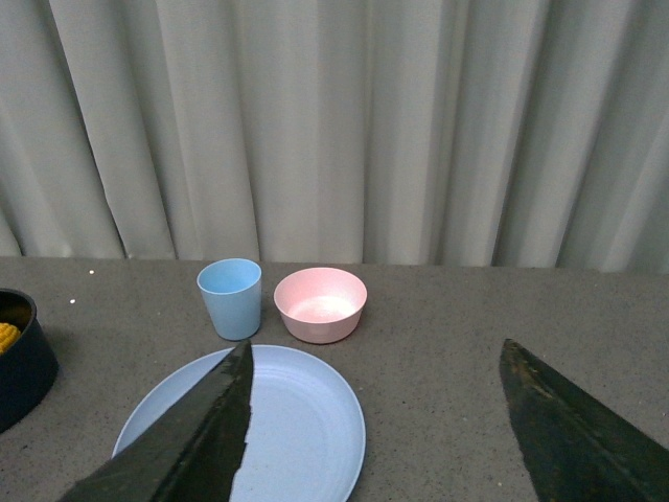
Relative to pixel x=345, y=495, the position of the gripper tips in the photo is higher.
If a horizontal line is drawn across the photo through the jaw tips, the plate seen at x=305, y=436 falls below it.
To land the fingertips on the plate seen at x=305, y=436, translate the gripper 3.7 cm to the left, 28.3 cm down and 18.5 cm forward.
